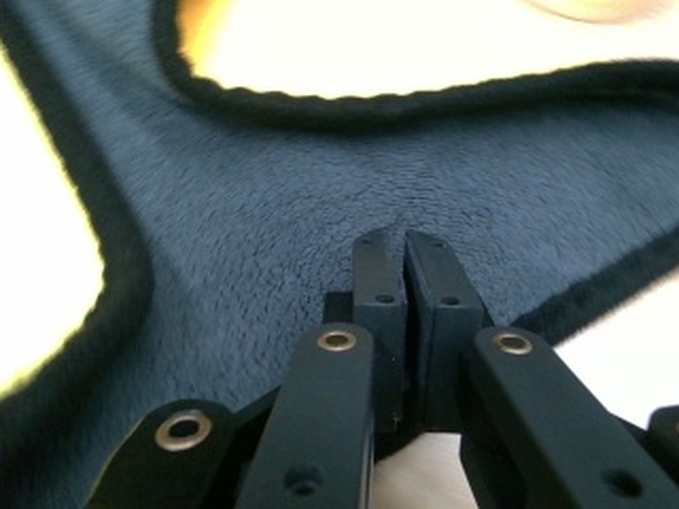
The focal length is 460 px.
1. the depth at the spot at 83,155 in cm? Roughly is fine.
12
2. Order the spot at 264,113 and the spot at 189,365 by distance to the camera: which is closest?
spot at 189,365
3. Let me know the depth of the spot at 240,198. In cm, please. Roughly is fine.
11
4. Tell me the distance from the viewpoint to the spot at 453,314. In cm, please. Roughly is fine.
7
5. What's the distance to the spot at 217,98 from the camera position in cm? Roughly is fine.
13
